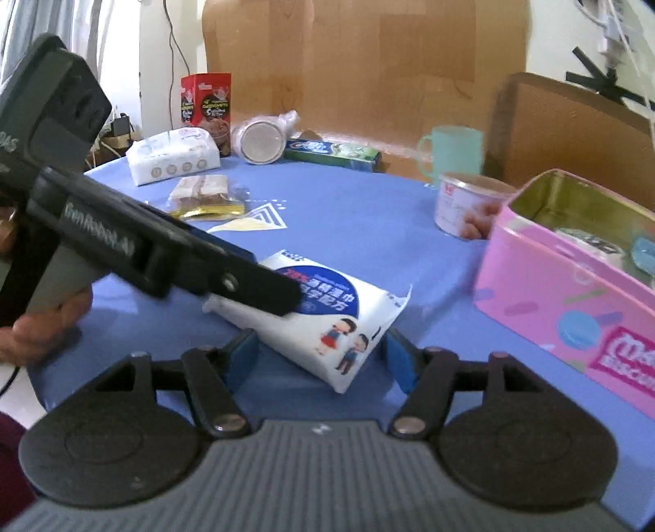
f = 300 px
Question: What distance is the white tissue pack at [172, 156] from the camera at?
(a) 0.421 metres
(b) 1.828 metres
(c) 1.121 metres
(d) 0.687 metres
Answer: a

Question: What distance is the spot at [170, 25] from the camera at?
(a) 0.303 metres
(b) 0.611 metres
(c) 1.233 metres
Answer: b

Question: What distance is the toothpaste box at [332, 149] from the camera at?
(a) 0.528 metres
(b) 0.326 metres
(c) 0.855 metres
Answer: a

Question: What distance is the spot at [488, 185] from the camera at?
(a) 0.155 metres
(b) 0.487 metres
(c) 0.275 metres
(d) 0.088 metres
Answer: c

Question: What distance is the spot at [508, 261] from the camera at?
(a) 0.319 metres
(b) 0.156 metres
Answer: b

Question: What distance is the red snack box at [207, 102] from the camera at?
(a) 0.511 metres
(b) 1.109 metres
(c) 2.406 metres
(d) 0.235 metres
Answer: a

